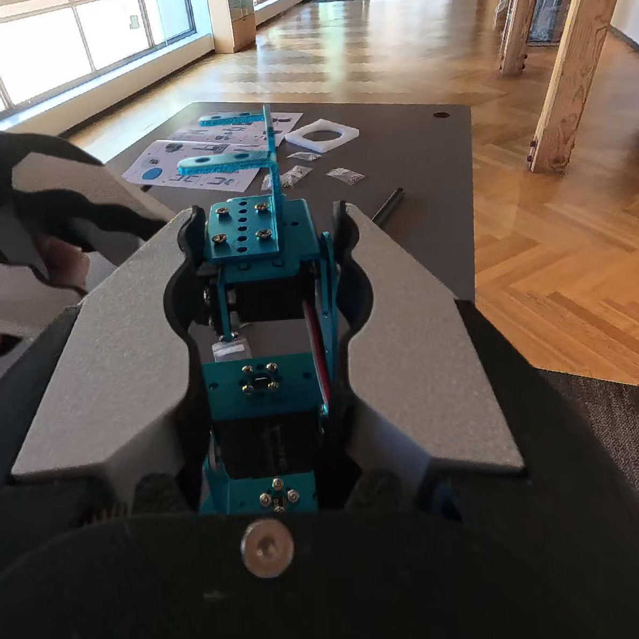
Query: Depth to the point at (220, 199), please.
Result: ~0.736 meters
Query: If I drew a straight line from the point at (511, 17) to the black rod seen at (388, 202), how long would it be?
Result: ~4.784 meters
Query: In terms of depth, which comes first from the camera: the point at (286, 173) or the black rod seen at (388, 202)?
Result: The black rod seen at (388, 202)
Query: What's the distance from my viewpoint to the point at (94, 399)?
Result: ~0.072 meters
Query: Can you tell how far the point at (534, 185) is from the camera?
Result: ~2.793 meters
